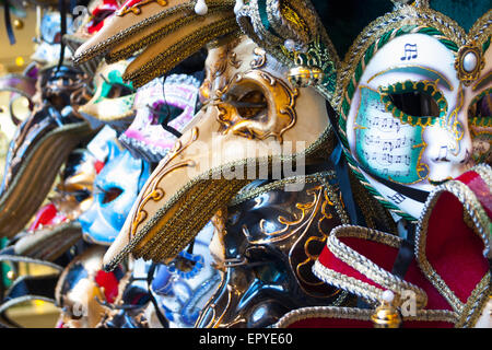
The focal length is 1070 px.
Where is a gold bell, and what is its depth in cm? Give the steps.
Position in the image: (386, 313)
Endpoints: (385, 327), (388, 291)
Span in pixels = √((388 − 385)² + (327 − 291)²) = 36 px
Actual span ≈ 3.2 cm
Distance = focal length × actual span ÷ span in pixels = 1070 × 3.2 ÷ 36 = 95.1 cm
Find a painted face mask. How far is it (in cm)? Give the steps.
Position in the image: (231, 132)
Endpoints: (108, 255), (281, 73)
Span in pixels = √((281 − 108)² + (255 − 73)²) = 251 px
Actual span ≈ 27.5 cm
Distance = focal length × actual span ÷ span in pixels = 1070 × 27.5 ÷ 251 = 117.2 cm
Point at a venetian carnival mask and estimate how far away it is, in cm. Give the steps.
Position in the image: (272, 252)
Endpoints: (222, 327), (325, 172)
Span in pixels = √((325 − 222)² + (327 − 172)²) = 186 px
Actual span ≈ 20.3 cm
Distance = focal length × actual span ÷ span in pixels = 1070 × 20.3 ÷ 186 = 116.8 cm
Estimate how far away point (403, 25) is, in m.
1.04
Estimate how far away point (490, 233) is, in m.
0.91
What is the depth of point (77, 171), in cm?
168.0
